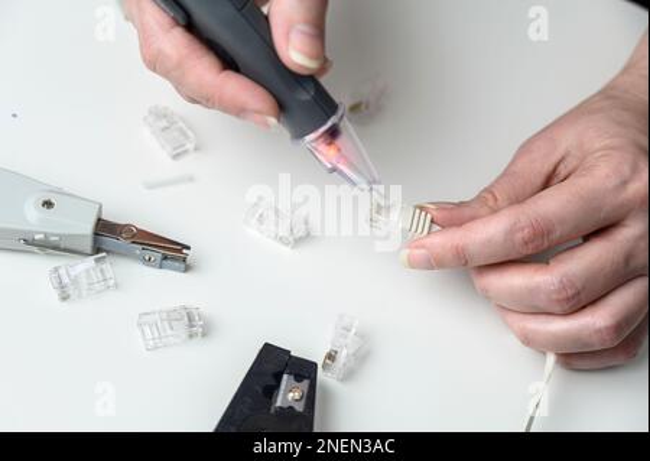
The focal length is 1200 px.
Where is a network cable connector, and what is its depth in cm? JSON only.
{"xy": [400, 220], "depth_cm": 41.3}
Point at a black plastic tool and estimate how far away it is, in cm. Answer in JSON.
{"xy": [273, 395], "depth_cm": 37.6}
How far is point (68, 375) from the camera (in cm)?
37.5
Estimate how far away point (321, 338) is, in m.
0.40
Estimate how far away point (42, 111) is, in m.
0.43
